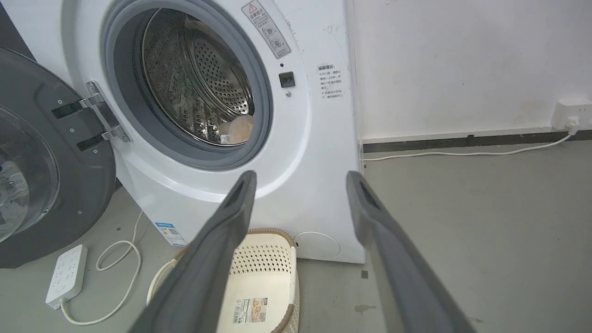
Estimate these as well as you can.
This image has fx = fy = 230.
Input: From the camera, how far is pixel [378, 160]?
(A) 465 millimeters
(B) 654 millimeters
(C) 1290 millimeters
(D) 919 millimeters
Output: (D)
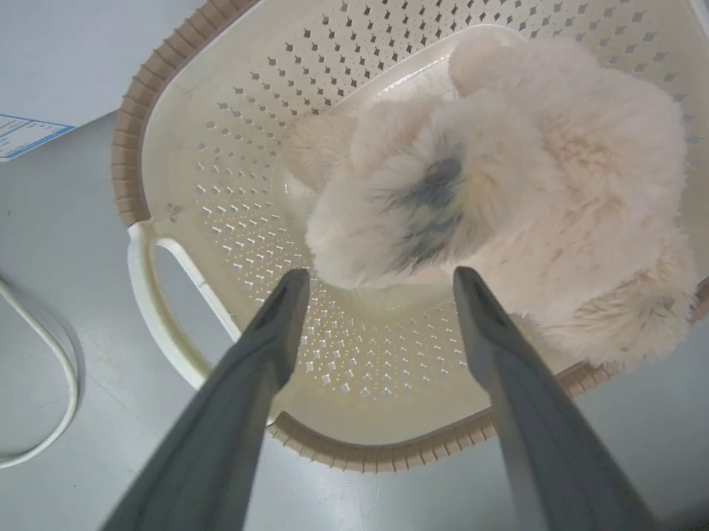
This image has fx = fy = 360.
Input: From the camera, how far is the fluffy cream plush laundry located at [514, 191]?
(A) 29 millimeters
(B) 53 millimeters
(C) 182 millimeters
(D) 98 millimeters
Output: (D)
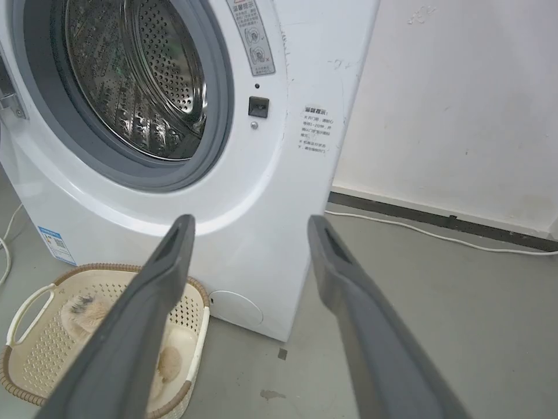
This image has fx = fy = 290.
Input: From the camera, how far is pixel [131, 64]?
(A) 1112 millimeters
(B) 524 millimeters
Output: (B)
